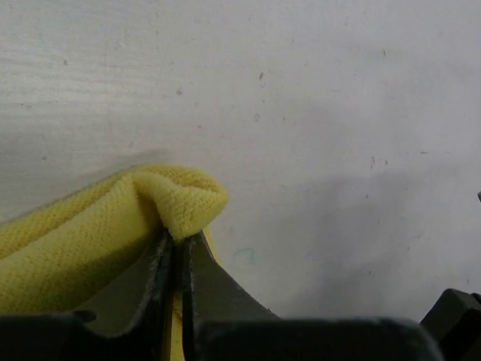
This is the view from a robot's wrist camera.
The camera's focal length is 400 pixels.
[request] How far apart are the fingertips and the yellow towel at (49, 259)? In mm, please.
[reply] 48 mm
